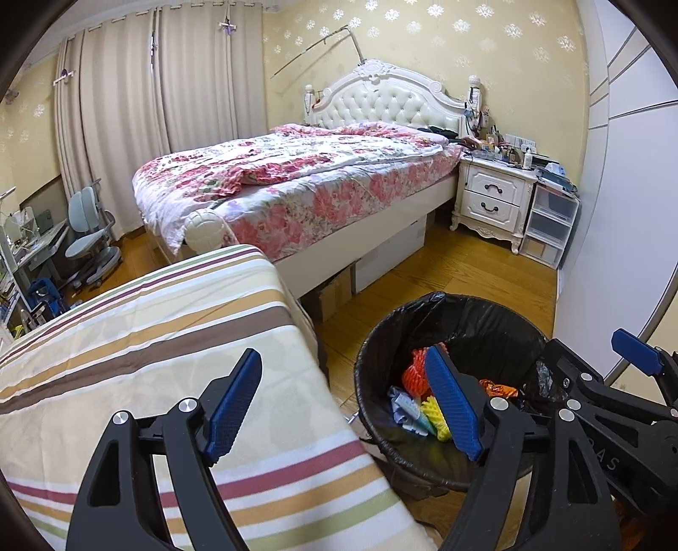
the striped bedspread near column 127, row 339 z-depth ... 8.3 in.
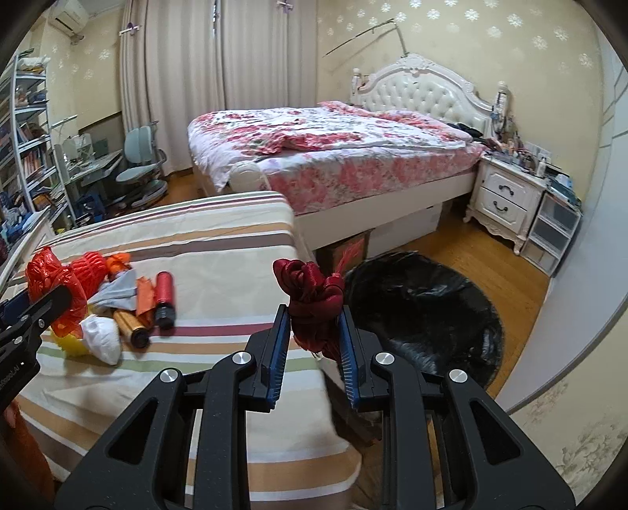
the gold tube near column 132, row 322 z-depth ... 7.1 in.
